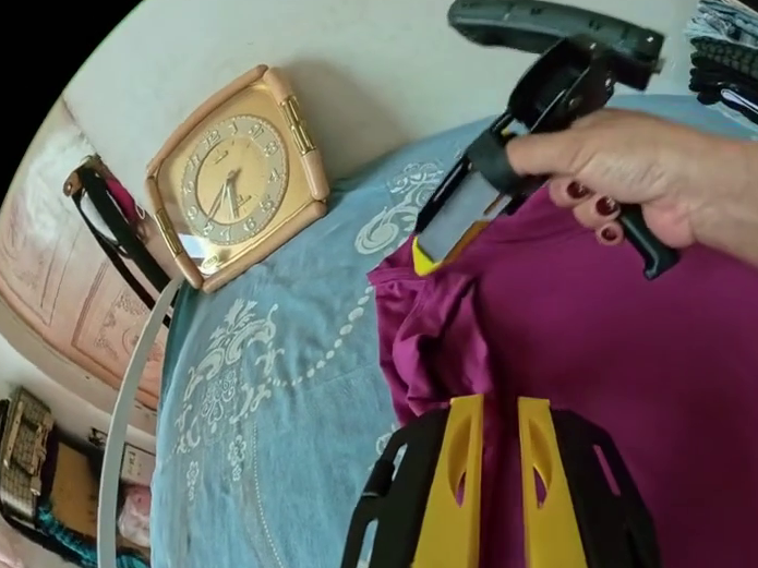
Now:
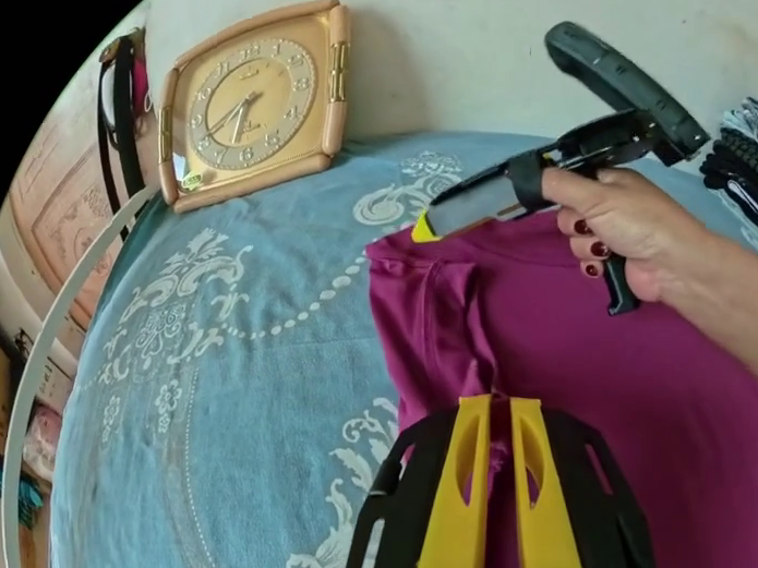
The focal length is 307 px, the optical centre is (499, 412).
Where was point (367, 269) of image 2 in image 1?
[374, 297]
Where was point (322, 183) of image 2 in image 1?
[324, 228]
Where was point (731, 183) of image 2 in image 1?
[724, 92]
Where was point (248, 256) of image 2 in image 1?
[276, 314]
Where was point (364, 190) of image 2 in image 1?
[362, 221]
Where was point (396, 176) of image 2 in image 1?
[386, 198]
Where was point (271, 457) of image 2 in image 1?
[322, 481]
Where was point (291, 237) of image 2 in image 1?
[308, 286]
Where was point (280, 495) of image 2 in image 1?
[334, 512]
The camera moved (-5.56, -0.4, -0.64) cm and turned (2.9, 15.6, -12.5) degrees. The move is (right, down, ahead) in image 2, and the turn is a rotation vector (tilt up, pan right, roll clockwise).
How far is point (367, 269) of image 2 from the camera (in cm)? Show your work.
Match in image 1: (374, 297)
Lens distortion: too large to triangulate
Depth by eye ≈ 30.2 cm
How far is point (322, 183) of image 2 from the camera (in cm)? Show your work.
Match in image 1: (324, 228)
Lens distortion: too large to triangulate
Depth by eye ≈ 38.3 cm
